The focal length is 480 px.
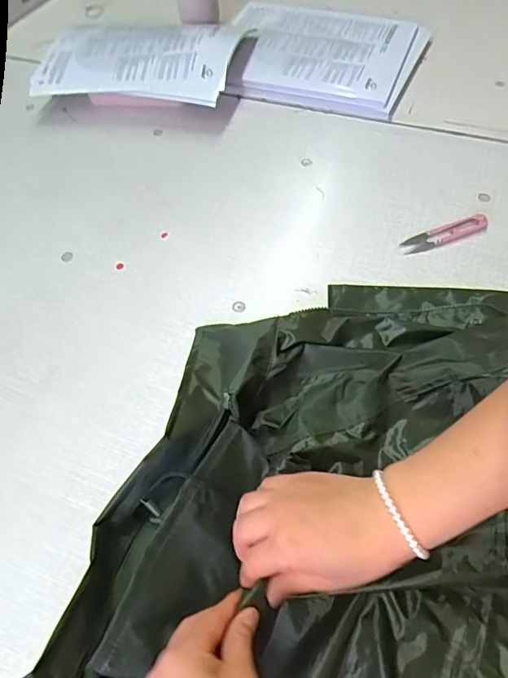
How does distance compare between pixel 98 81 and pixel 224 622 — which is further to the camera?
pixel 98 81

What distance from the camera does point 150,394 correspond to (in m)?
0.478

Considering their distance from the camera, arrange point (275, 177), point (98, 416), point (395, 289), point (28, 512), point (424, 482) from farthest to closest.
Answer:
1. point (275, 177)
2. point (395, 289)
3. point (98, 416)
4. point (28, 512)
5. point (424, 482)

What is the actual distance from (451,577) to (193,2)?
0.862 m

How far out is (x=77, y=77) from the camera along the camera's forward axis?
0.690 metres

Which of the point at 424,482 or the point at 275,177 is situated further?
the point at 275,177

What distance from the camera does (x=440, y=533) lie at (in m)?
0.291

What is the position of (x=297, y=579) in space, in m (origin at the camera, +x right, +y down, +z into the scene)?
(0.029, 0.159, 0.318)

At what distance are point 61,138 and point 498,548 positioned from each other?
721mm

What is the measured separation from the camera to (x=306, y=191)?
60.1 cm

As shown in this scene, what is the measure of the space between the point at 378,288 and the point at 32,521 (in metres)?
0.404

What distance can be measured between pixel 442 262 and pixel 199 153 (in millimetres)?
352

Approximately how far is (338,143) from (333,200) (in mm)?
105

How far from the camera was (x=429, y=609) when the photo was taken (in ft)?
1.190

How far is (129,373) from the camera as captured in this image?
49.2cm

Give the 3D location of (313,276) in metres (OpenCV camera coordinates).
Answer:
(0.065, -0.069, 0.533)

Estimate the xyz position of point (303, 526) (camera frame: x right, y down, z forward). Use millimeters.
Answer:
(31, 116, 298)

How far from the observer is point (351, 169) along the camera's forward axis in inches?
24.21

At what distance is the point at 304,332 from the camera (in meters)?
0.465

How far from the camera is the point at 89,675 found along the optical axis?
12.79 inches

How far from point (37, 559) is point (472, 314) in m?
0.457

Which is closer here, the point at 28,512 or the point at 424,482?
the point at 424,482

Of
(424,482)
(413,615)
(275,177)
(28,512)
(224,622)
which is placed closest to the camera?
(424,482)
